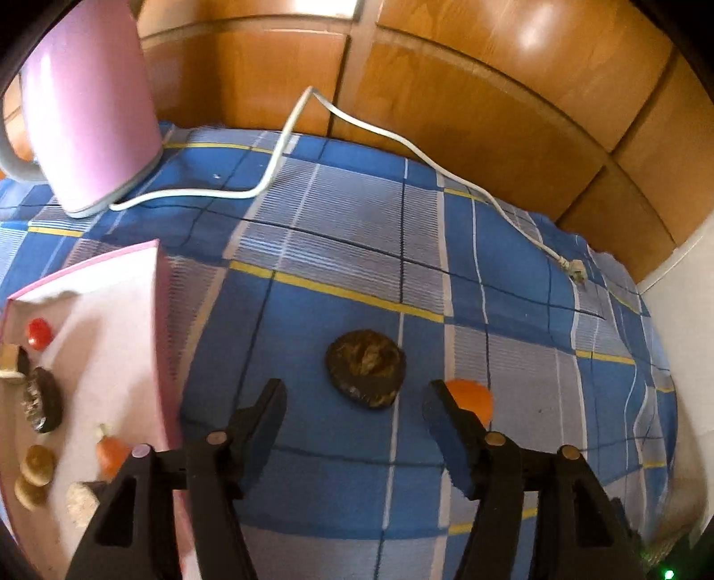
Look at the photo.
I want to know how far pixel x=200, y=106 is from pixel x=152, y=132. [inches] Approximately 4.6 inches
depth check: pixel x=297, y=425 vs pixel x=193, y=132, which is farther Pixel x=193, y=132
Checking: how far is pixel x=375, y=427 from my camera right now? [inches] Approximately 6.0 inches
